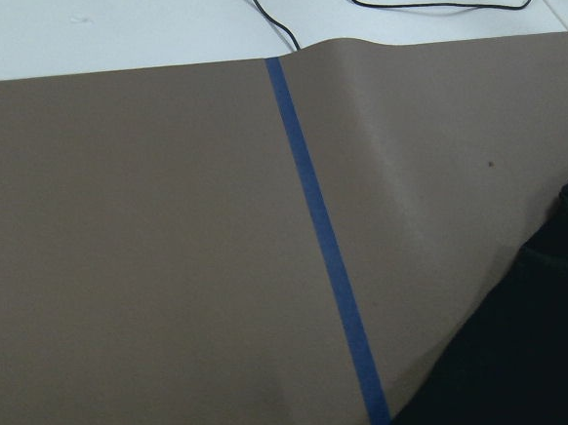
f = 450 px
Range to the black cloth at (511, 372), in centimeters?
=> ~22.2 centimeters.
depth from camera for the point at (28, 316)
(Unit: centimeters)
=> ~21.7 centimeters.
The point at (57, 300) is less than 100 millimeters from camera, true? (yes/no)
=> No.
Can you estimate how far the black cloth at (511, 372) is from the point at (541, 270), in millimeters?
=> ~63 millimeters.
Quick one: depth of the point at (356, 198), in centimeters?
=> ~27.1 centimeters.
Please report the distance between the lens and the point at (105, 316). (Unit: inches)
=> ~8.7 inches.
